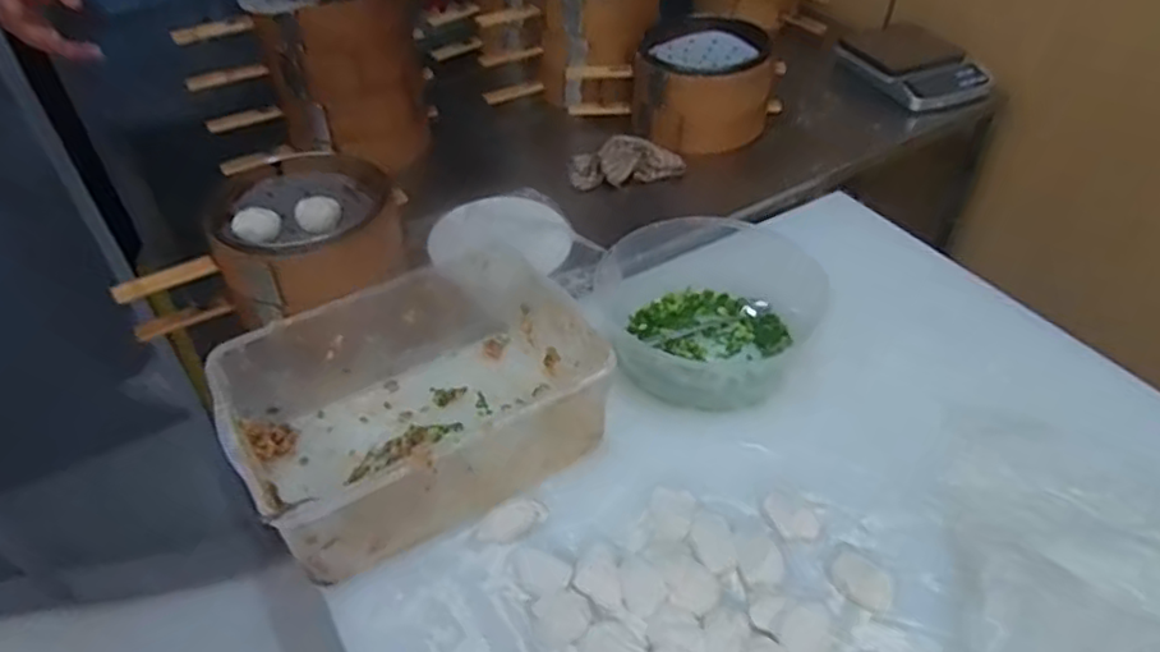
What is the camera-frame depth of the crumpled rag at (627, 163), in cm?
109.2
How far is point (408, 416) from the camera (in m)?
0.665
